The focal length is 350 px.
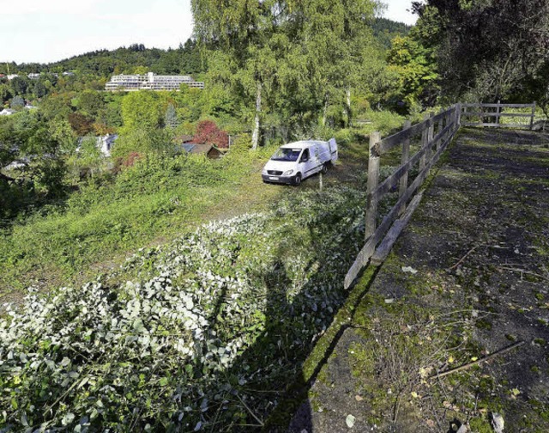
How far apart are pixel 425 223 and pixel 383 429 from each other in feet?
11.0

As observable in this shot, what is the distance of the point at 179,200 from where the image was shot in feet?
44.8

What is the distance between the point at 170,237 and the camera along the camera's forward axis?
33.6 ft

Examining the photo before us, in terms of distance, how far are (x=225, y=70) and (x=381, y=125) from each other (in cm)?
1536

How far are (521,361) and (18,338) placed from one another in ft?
18.6

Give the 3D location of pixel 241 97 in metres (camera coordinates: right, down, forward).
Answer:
(-2.11, -7.59, 22.53)

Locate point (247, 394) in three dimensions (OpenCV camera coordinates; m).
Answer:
(-0.27, 1.76, 3.49)

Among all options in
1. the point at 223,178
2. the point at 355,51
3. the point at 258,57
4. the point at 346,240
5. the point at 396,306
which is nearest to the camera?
the point at 396,306

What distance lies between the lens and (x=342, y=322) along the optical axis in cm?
284

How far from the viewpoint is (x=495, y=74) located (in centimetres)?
1912

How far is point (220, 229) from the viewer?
8.65 m

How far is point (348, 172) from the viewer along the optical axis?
17281mm

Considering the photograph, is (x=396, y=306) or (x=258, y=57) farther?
(x=258, y=57)

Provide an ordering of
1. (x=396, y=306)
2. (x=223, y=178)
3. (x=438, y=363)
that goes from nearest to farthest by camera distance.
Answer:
(x=438, y=363) < (x=396, y=306) < (x=223, y=178)

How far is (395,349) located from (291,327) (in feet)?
7.22

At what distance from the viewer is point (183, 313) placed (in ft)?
15.5

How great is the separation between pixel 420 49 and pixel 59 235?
41.1 m

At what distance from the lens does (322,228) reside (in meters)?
8.38

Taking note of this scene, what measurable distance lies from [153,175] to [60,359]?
12854 millimetres

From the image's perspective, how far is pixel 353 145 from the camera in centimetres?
2436

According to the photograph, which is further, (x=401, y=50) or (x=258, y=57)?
(x=401, y=50)

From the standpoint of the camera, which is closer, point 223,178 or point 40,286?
point 40,286

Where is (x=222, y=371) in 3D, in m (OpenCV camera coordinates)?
(-0.54, 1.60, 3.64)
